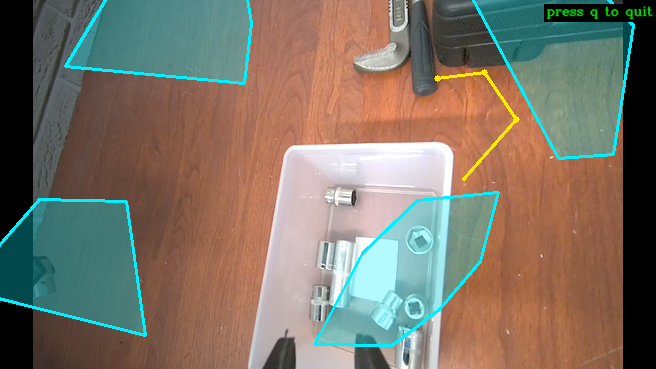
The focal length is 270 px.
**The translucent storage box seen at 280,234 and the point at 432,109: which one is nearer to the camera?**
translucent storage box seen at 280,234

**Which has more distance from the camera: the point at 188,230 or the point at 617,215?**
point at 188,230

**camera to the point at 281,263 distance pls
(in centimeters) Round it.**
19

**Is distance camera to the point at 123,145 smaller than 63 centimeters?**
Yes

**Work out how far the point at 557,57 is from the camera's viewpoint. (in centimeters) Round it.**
20

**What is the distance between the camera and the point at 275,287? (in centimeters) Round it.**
18

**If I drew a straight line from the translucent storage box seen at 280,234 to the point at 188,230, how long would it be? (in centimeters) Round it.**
19

